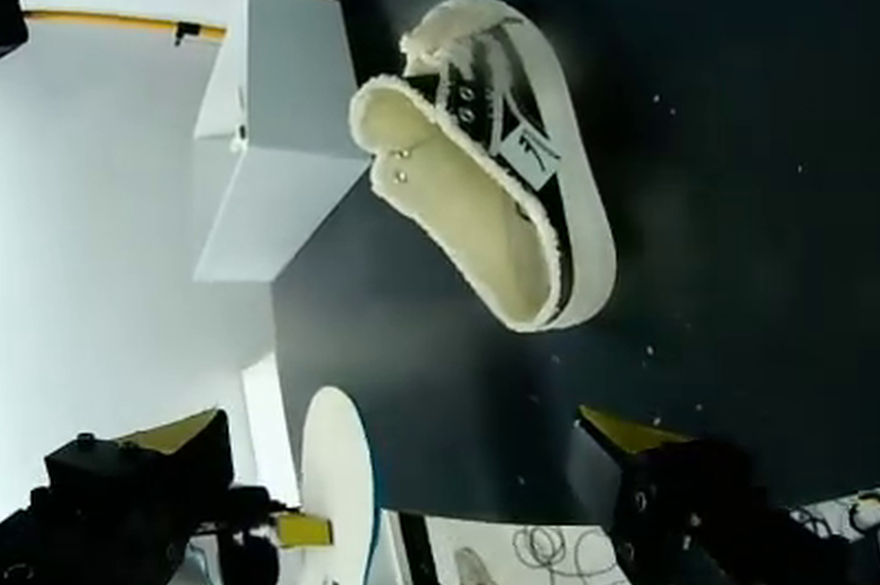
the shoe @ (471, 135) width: 125 mm.
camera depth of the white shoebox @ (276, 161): 457 mm.
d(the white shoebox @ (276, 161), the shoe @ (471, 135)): 279 mm.
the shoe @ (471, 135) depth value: 235 mm.
